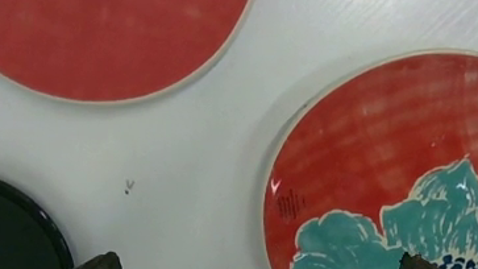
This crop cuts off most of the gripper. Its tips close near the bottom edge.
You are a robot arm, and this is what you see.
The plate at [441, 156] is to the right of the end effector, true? yes
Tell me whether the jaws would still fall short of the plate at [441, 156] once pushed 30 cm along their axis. no
